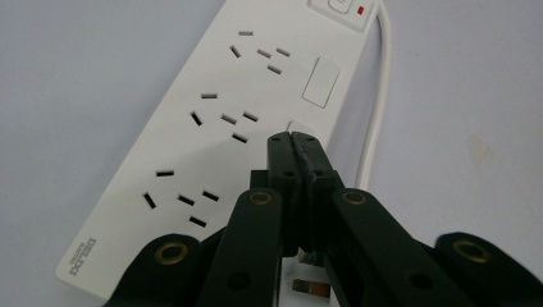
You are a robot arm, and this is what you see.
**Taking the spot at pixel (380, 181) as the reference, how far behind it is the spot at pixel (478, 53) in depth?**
0.043 m.

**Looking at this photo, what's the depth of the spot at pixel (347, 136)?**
0.177 m.

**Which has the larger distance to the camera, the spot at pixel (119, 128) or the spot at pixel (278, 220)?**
The spot at pixel (119, 128).

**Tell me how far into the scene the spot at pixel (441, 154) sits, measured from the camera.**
0.186 m.

